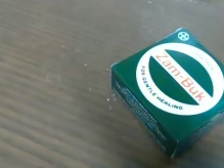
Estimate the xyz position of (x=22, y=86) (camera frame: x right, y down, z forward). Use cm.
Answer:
(-5.9, 0.2, 23.1)

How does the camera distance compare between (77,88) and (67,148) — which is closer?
(67,148)

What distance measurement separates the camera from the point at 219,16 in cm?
27.8

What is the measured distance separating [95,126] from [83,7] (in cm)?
10.9

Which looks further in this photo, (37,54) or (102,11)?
(102,11)

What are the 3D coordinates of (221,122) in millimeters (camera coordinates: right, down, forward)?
(74, 26, 218)

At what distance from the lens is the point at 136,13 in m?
0.275

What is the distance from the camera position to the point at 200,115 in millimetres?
192

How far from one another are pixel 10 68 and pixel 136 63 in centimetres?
8.9

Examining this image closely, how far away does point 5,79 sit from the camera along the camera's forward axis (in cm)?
23.4

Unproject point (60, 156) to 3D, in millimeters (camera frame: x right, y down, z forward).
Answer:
(-30, 44, 202)

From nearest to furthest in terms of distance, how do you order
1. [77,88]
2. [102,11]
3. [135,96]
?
[135,96] < [77,88] < [102,11]

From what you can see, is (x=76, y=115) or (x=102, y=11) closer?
(x=76, y=115)

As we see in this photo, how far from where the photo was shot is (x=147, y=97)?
0.651ft

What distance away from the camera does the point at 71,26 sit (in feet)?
0.868

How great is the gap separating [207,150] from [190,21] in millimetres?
115

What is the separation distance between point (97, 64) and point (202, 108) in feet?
0.282

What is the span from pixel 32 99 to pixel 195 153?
0.112m

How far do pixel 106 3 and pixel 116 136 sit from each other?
0.398ft

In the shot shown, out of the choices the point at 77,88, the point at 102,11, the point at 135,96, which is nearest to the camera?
the point at 135,96

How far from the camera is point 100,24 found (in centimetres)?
26.7

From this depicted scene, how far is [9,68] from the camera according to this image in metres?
0.240

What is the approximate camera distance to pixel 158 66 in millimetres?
212
